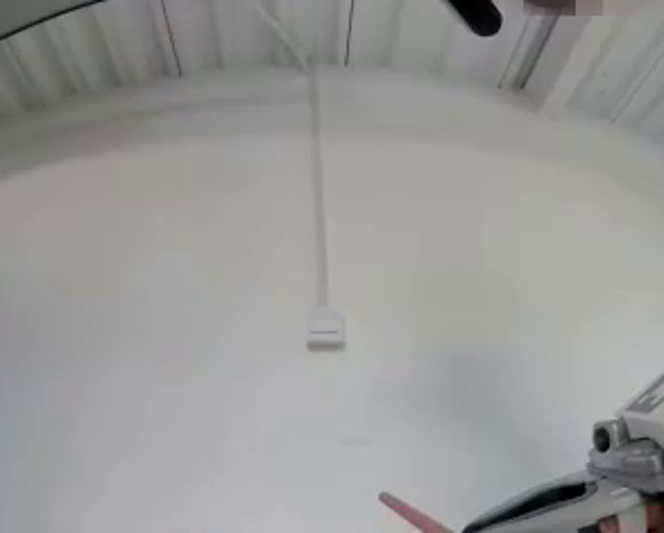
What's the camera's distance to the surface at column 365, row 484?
approximately 64.8 cm
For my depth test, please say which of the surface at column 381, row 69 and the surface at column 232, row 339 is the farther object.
the surface at column 381, row 69
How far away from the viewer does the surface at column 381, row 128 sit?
approximately 137.2 cm
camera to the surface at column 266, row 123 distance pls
approximately 135.5 cm
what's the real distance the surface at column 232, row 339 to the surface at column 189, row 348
approximately 11.5 cm
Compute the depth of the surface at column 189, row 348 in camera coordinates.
approximately 82.1 cm
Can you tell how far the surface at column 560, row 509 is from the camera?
approximately 13.9 cm
